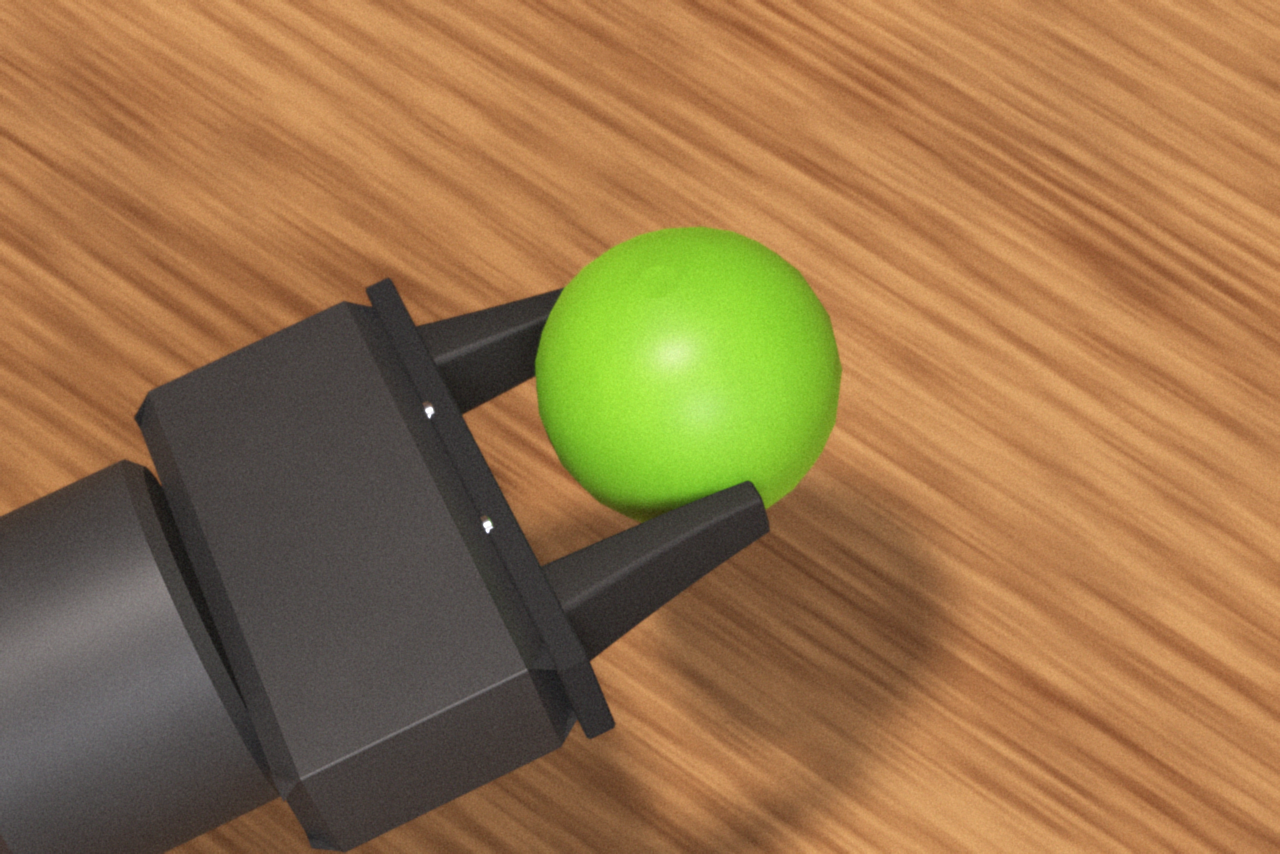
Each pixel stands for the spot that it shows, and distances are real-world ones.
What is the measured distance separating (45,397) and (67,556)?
0.180 meters

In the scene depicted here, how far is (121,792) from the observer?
1.496 ft

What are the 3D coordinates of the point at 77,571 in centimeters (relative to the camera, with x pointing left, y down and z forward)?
(10.2, 2.6, 45.6)

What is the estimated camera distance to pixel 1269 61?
2.078 feet

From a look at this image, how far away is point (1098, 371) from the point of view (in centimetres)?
61.1

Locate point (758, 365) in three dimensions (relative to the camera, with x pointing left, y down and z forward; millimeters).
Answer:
(-22, -11, 468)

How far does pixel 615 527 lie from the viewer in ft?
1.995

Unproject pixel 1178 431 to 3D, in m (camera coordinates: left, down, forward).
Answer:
(-0.130, 0.001, 0.605)

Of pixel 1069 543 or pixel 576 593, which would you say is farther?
pixel 1069 543

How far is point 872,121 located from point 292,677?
249mm

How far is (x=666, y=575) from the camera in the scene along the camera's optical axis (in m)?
0.470

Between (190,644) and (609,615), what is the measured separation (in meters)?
0.077

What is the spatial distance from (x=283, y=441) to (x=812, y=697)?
15.8cm

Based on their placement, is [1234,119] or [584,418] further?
[1234,119]

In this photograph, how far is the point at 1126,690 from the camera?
0.586m

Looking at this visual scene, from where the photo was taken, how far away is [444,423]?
1.617 ft

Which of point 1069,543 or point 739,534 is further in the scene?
point 1069,543

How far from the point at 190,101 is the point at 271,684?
0.787 ft

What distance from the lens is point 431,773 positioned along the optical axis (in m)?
0.456

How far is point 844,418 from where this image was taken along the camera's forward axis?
0.612 metres

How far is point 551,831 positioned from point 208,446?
140 millimetres
